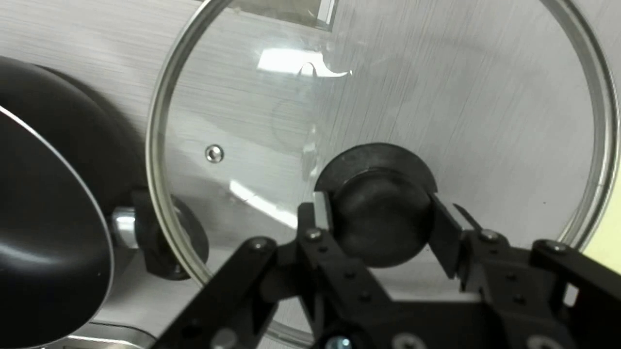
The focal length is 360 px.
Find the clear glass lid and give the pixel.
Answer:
[262, 117]

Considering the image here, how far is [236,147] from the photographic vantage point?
34.7 centimetres

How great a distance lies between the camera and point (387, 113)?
1.100ft

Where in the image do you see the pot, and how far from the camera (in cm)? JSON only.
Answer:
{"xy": [48, 271], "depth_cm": 38.8}

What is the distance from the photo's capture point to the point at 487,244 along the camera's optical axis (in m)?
0.12

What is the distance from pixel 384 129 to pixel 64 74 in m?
0.29

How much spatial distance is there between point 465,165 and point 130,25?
33.5 centimetres

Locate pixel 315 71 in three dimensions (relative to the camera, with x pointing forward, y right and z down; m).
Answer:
(0.317, 0.002, -0.093)

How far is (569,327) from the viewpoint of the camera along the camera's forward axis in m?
0.11

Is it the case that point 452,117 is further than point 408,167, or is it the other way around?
point 452,117

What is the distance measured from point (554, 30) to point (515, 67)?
4.0 cm

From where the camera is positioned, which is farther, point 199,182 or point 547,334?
point 199,182

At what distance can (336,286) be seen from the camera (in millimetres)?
93

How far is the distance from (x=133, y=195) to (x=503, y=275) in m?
0.24

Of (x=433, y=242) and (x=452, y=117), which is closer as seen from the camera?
(x=433, y=242)

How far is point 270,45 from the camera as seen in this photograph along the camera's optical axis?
306 mm

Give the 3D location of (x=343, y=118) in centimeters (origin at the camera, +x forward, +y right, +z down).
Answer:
(33.6, 3.0, -5.5)

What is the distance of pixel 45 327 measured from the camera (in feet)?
1.10

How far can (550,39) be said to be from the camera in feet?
1.02
